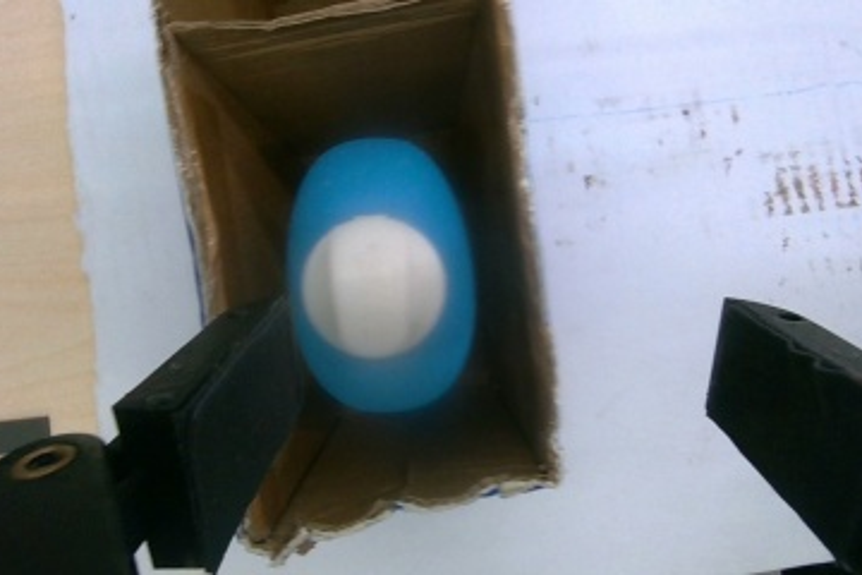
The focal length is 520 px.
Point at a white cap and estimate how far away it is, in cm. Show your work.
Pixel: (372, 281)
Endpoints: (310, 255), (436, 318)
Size in pixels = √((436 − 310)² + (318 − 255)²) = 141 px
Physical size ≈ 3.3 cm
Distance from the camera = focal length × physical size / size in pixels = 520 × 3.3 / 141 = 12.2 cm
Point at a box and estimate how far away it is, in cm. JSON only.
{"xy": [298, 75], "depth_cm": 19.0}
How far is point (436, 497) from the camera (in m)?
0.158
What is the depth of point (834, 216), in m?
0.328
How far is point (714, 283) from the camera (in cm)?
32.4
